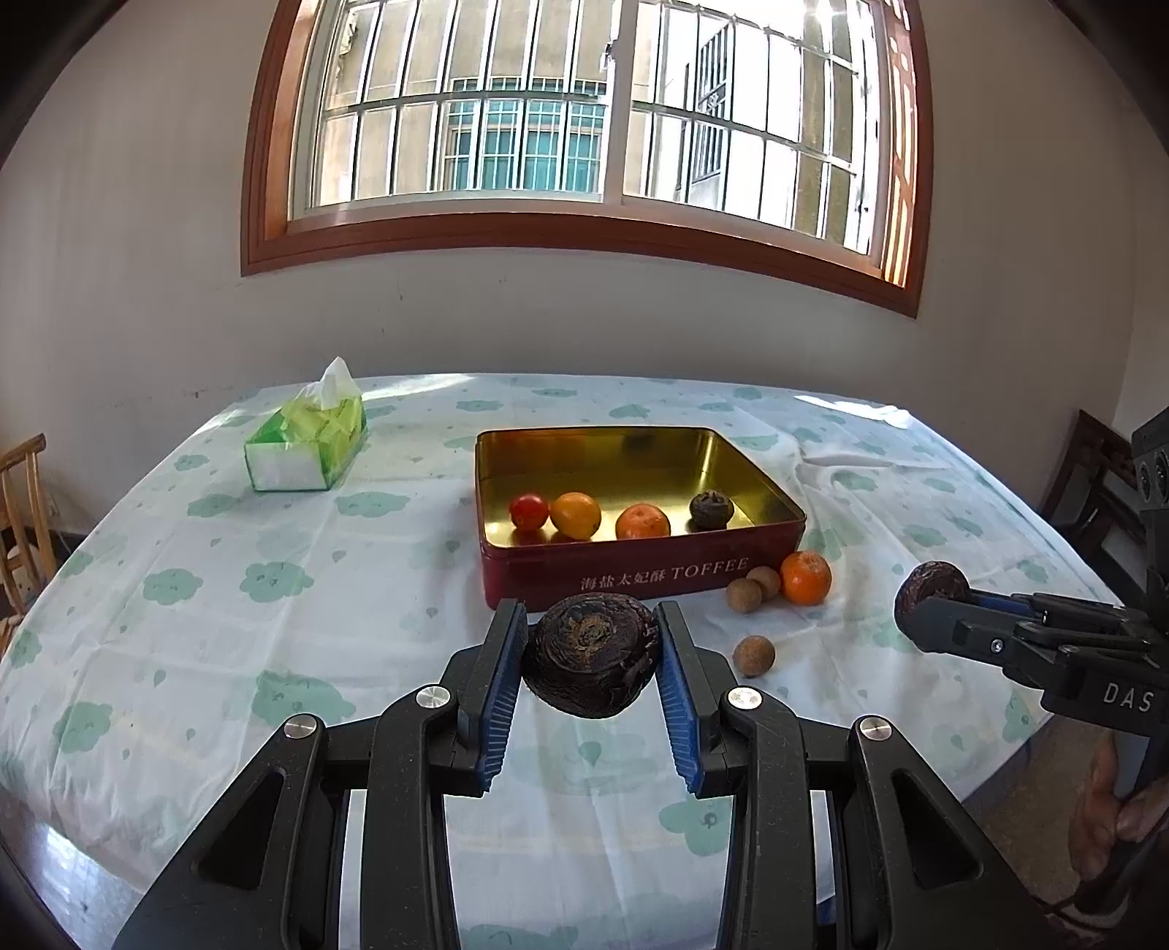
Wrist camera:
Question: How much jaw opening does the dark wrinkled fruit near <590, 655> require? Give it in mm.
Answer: 32 mm

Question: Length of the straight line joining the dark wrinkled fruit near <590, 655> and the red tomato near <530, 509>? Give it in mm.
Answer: 244 mm

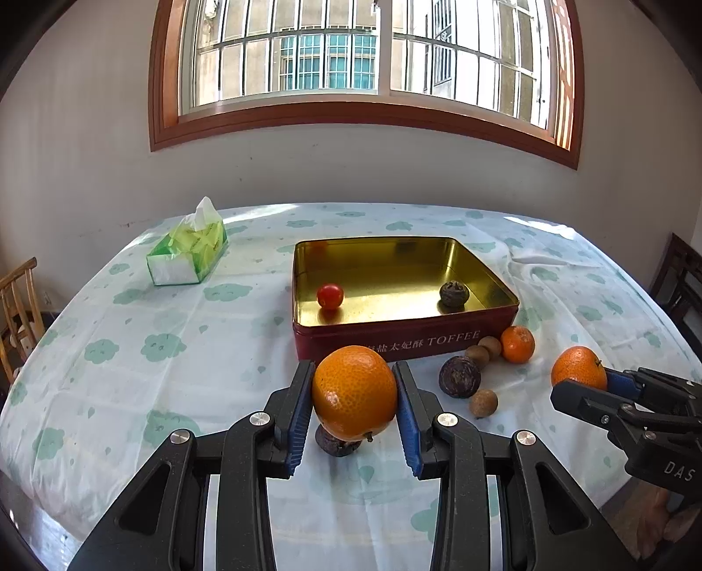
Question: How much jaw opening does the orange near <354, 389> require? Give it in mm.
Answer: 34 mm

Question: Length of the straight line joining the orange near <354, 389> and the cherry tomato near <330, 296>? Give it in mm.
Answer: 208 mm

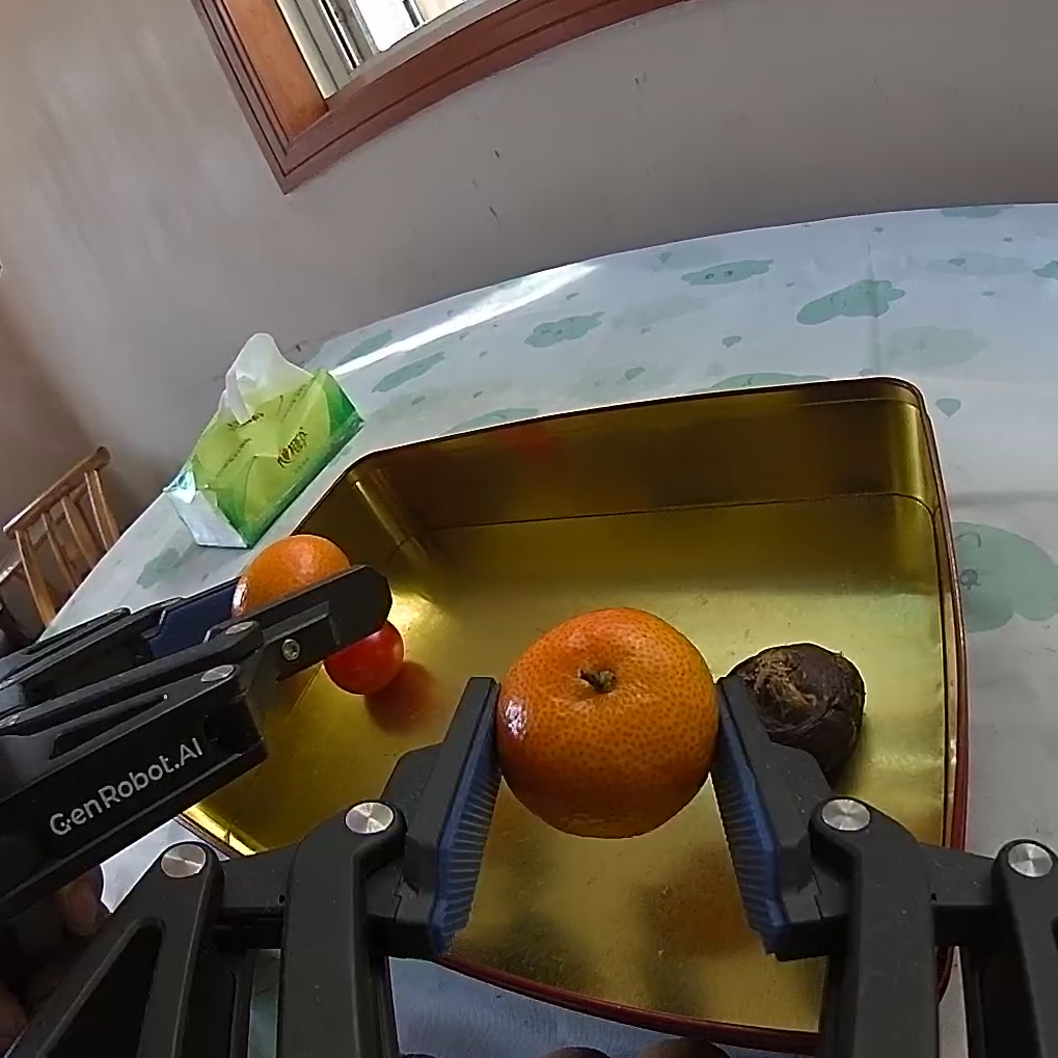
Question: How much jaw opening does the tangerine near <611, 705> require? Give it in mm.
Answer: 36 mm

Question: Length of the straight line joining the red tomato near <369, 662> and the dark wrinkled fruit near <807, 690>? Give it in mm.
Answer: 152 mm

